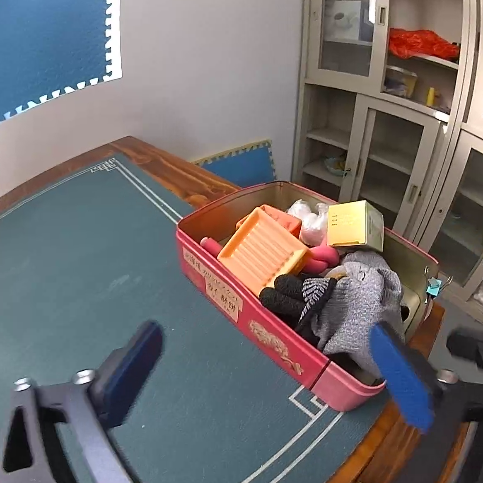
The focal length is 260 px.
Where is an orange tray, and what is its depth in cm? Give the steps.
Pixel: (262, 250)
Opposite edges: (234, 275), (287, 229)
Size in pixels = √((287 − 234)² + (275 − 229)²) = 70 px
Actual size ≈ 5.4 cm
Depth = focal length × actual size ÷ size in pixels = 260 × 5.4 ÷ 70 = 20.1 cm
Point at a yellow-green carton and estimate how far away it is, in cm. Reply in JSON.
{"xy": [353, 223], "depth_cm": 23.7}
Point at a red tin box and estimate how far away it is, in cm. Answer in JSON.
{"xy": [218, 269], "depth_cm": 21.6}
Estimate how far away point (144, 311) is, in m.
0.240
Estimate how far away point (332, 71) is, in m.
1.033
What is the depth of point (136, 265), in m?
0.288
